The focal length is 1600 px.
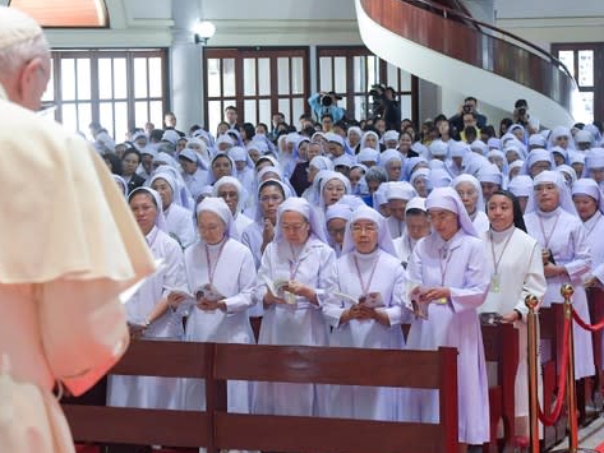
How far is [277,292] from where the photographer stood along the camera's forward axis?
9.79 metres

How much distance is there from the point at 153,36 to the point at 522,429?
1744 centimetres

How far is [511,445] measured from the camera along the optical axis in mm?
9669

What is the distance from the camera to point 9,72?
4.01 meters

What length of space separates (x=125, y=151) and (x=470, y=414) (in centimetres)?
786

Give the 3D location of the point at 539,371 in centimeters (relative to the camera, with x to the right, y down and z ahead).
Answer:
(148, 91, 999)

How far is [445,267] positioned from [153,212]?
1948 mm

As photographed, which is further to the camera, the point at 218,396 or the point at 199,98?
the point at 199,98

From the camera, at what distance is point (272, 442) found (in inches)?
362

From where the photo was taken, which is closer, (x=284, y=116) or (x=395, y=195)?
(x=395, y=195)

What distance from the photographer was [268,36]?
91.1ft

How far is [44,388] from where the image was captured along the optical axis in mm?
3876

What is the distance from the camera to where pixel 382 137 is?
21.5 m

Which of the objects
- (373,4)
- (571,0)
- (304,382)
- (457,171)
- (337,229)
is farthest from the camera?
(571,0)

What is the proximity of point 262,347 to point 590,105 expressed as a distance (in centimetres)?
2386

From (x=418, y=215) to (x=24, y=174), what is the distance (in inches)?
270

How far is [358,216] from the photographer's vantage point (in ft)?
32.2

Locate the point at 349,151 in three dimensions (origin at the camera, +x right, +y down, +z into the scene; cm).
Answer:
(61, -97, 2061)

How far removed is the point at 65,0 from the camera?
2593cm

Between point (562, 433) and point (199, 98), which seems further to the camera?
point (199, 98)

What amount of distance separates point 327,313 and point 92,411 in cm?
155

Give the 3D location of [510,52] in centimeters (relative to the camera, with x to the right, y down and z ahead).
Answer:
(322, -269, 2480)

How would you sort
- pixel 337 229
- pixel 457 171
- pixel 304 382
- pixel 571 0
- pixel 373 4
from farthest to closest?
pixel 571 0
pixel 373 4
pixel 457 171
pixel 337 229
pixel 304 382
